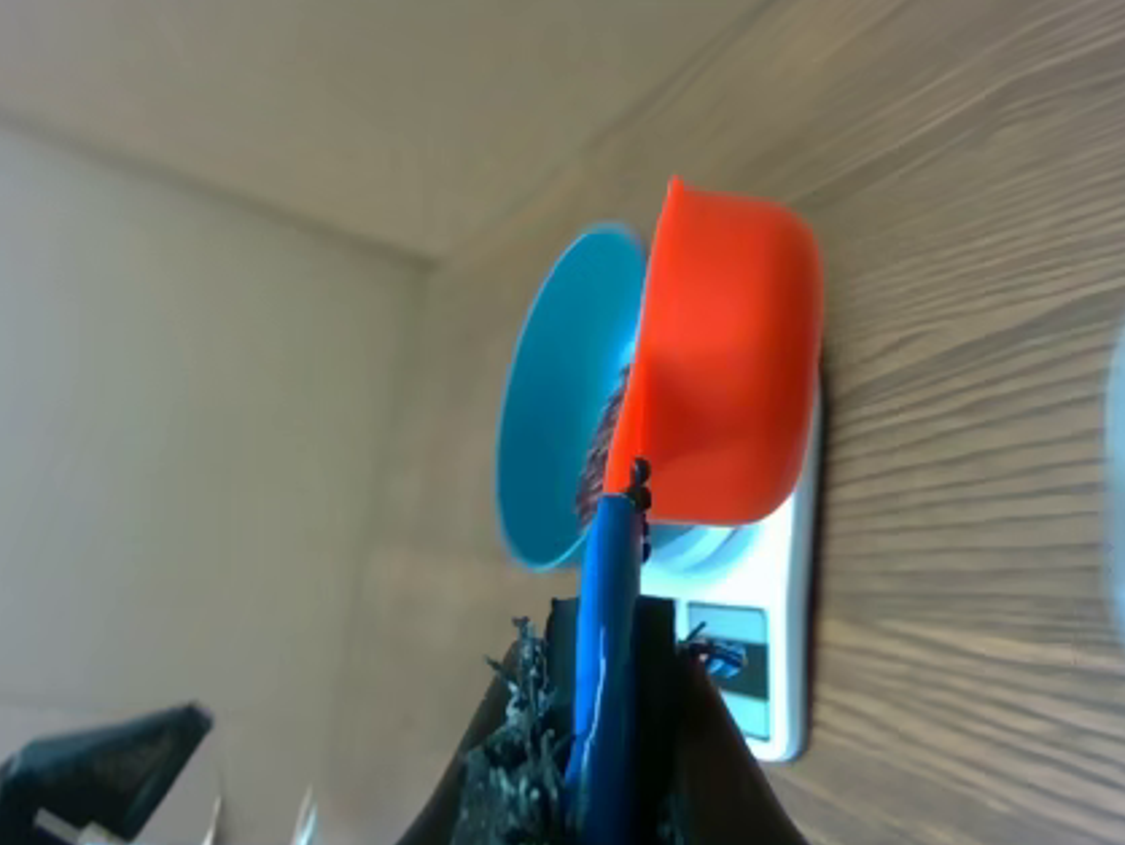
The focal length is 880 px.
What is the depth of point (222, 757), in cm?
104.2
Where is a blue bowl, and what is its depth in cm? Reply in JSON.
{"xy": [577, 335], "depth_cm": 49.4}
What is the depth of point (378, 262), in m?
1.17
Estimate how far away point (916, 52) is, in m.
0.42
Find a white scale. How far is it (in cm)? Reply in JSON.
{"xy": [733, 571], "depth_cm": 40.4}
